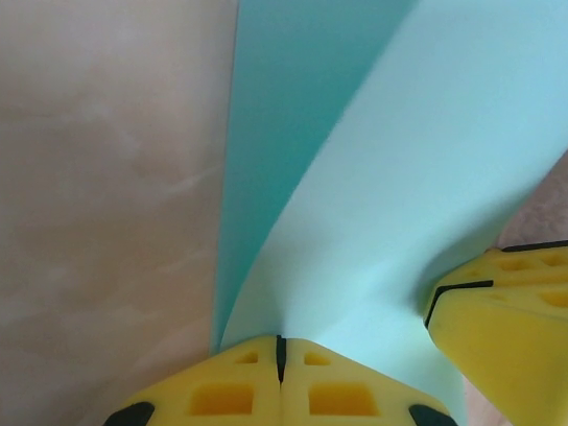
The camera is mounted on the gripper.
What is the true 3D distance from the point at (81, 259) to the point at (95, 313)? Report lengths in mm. 10 mm
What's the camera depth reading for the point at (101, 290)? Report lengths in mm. 69 mm
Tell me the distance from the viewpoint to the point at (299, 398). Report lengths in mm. 66 mm
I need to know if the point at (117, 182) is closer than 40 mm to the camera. No
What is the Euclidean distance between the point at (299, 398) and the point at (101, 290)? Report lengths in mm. 37 mm
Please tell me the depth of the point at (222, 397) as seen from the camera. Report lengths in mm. 72 mm
